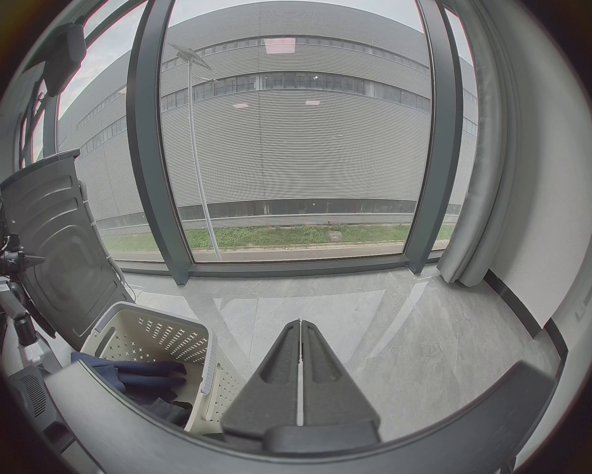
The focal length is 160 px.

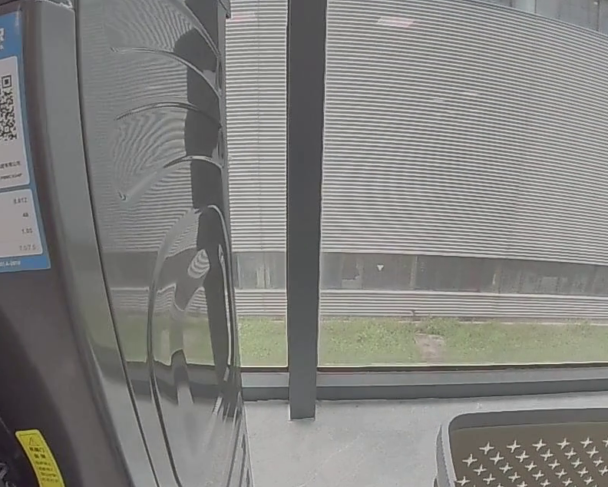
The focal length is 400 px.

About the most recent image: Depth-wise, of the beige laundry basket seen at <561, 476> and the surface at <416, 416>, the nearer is the beige laundry basket seen at <561, 476>.
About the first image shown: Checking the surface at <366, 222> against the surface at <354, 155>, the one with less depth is the surface at <354, 155>.
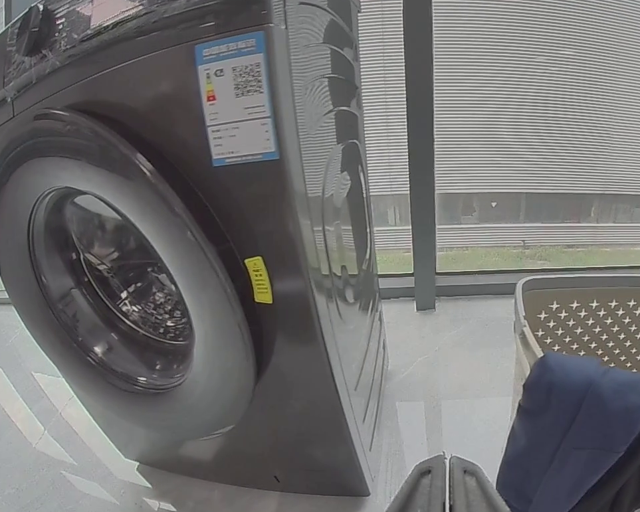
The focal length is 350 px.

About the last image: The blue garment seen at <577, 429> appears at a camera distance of 28 cm.
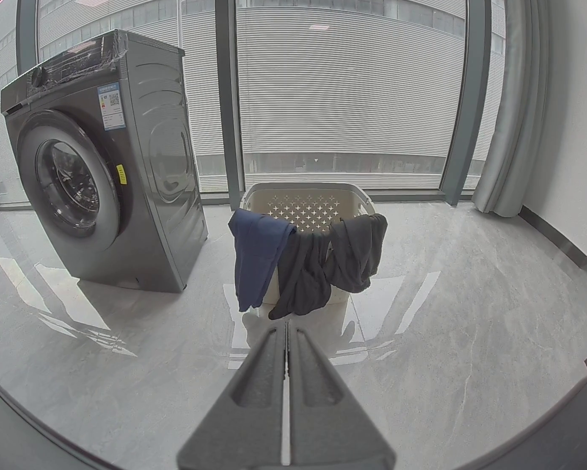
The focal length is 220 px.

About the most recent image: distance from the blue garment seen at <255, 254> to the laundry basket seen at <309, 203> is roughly 34 cm
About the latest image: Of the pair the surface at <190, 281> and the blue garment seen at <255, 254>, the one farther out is the surface at <190, 281>.
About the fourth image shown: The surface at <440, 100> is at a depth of 111 cm.
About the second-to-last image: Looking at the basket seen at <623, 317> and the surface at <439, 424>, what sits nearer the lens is the basket seen at <623, 317>.
